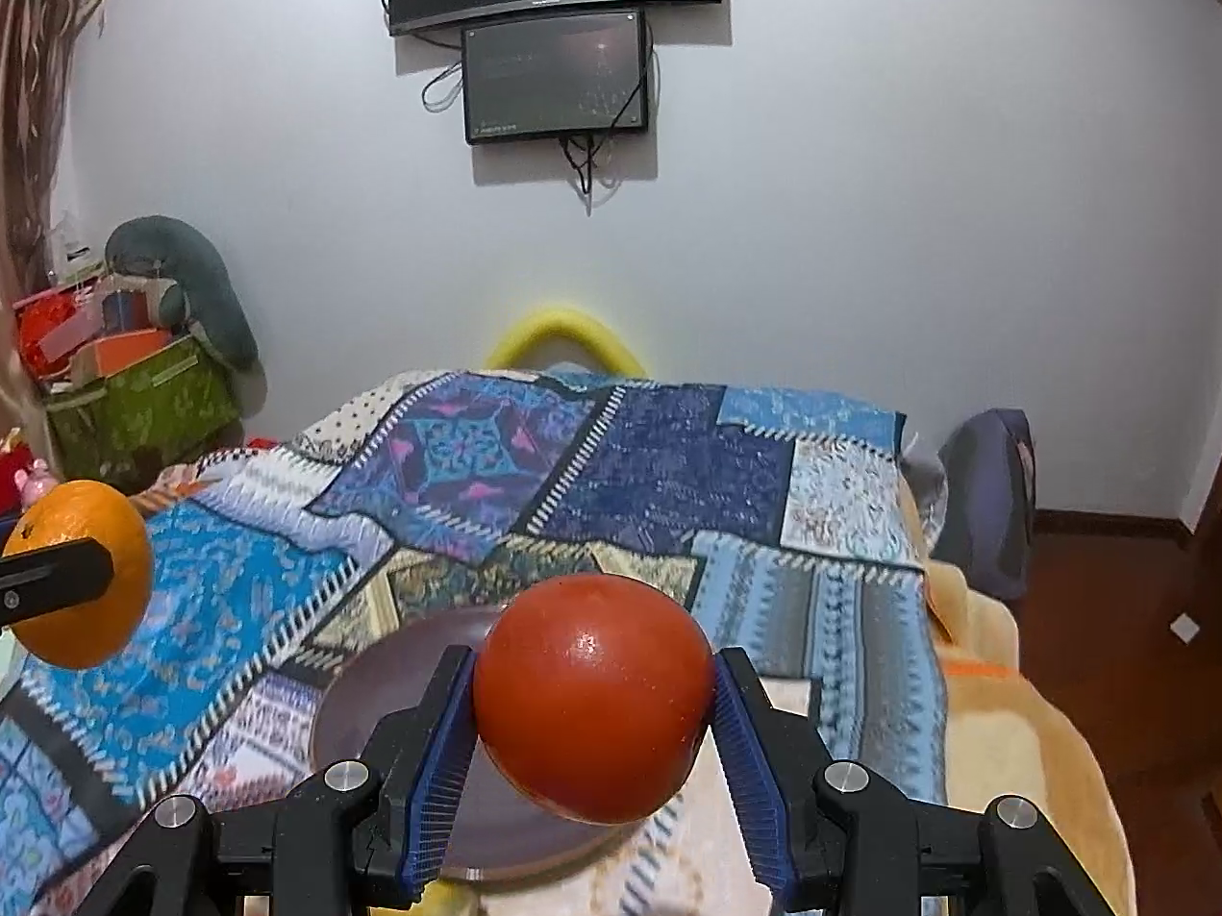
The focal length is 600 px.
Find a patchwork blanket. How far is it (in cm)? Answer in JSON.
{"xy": [439, 492], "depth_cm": 52.7}
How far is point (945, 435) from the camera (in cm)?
133.2
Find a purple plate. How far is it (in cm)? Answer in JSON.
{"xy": [503, 834], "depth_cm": 25.7}
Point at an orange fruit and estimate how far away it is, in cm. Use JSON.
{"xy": [108, 613], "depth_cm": 14.2}
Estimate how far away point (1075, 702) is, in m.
0.941
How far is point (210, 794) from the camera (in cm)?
26.5
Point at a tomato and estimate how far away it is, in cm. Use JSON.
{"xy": [594, 679], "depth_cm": 9.7}
